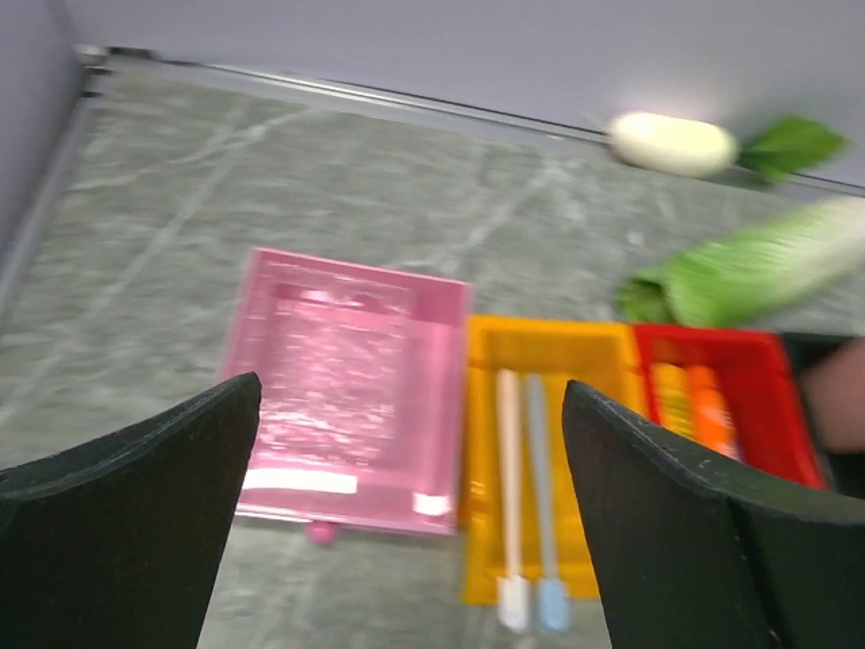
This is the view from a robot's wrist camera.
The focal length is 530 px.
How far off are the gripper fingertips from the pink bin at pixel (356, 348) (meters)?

Roughly 0.268 m.

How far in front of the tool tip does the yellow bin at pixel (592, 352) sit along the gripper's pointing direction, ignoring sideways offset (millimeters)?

It's 156 mm.

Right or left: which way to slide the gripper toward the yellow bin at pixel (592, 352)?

Hmm, right.

